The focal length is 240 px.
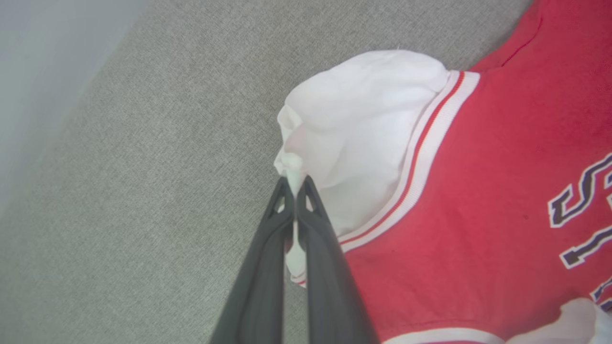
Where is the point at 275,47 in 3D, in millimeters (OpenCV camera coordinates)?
(-22, -84, 168)

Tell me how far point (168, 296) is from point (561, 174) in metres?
0.29

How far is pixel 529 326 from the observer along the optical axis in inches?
5.86

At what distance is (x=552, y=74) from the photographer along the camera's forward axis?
5.80 inches

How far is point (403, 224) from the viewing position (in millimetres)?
153

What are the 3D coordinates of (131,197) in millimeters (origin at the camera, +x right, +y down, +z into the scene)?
(-136, 26, 178)

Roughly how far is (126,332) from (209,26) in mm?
248

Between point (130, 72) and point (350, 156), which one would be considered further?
point (130, 72)

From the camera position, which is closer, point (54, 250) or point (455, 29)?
point (455, 29)

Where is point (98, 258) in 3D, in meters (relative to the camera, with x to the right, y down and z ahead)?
(-0.167, 0.076, 0.179)

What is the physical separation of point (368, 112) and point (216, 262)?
14.9cm

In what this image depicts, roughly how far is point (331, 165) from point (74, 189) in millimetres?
214

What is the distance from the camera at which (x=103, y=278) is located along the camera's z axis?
7.01 inches

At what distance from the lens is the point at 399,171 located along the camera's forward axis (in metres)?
0.15

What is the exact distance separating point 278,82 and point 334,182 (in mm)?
81

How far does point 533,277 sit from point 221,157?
0.23 m

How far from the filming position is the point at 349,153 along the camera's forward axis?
15.2 cm

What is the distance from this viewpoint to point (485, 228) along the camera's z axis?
150 mm

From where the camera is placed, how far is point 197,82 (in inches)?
6.90

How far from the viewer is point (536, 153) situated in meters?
0.15

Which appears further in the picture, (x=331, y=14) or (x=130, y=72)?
(x=130, y=72)
